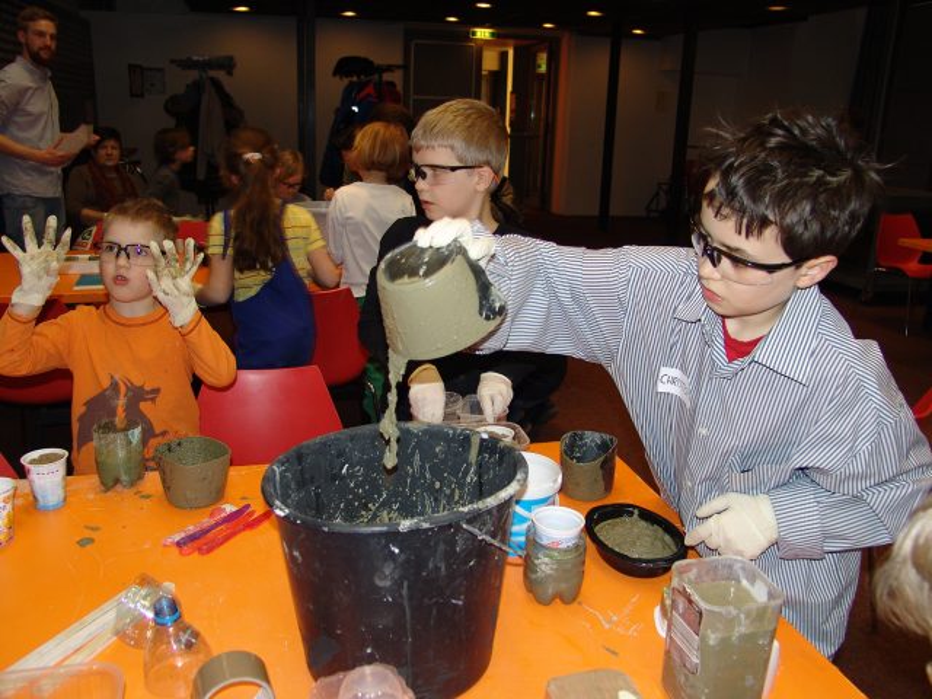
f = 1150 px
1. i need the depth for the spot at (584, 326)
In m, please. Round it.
1.7 m.
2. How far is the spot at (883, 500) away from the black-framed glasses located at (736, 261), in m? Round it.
0.4 m.
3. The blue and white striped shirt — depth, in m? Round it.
1.5 m.
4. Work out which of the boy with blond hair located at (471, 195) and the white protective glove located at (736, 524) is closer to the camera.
The white protective glove.
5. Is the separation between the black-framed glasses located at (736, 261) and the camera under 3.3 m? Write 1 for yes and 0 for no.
1
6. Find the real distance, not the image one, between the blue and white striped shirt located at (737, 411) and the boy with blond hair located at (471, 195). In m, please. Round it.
0.7 m.
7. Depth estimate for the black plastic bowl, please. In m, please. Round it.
1.5 m.
